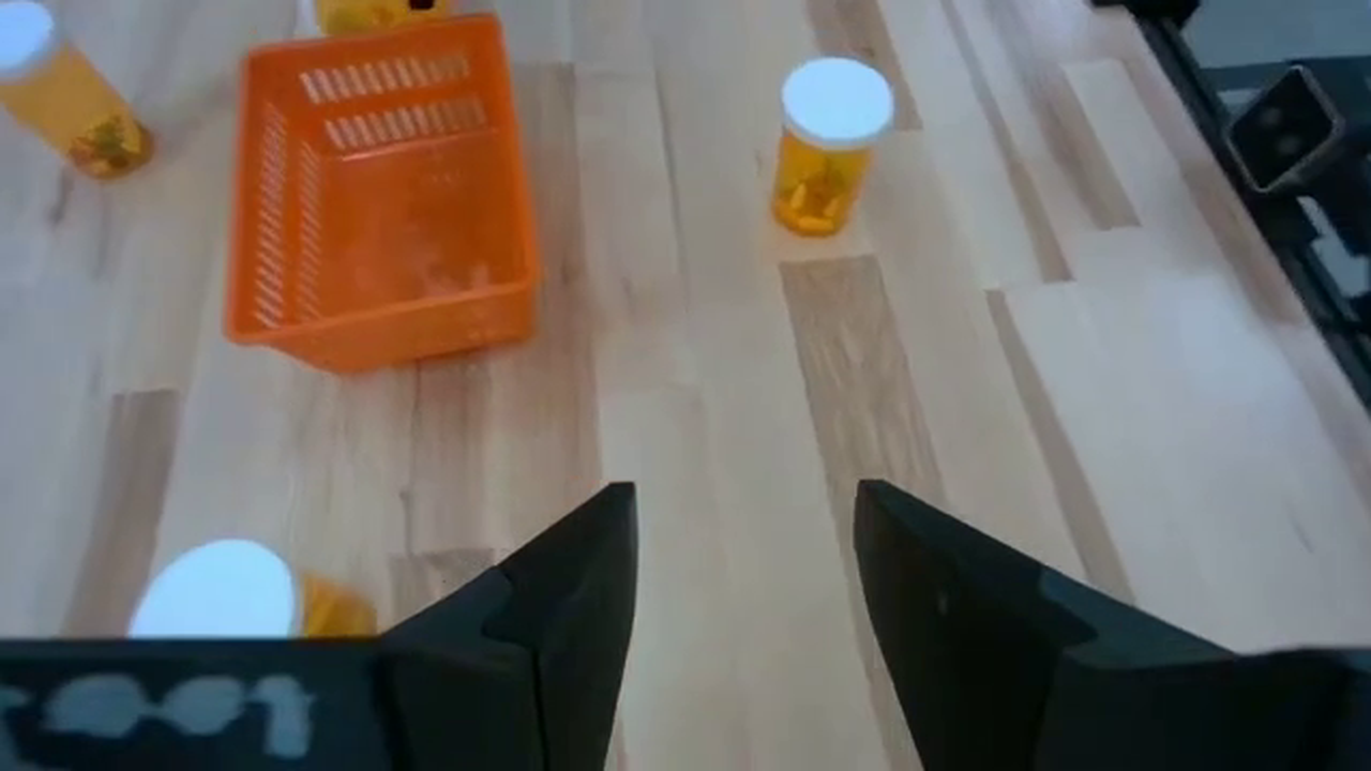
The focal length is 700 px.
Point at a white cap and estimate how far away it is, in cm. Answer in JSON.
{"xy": [836, 95], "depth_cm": 27.5}
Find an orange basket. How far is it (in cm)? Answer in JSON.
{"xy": [382, 260], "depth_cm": 32.0}
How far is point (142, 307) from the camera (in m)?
0.311
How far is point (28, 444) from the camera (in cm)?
28.3
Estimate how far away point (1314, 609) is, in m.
0.255
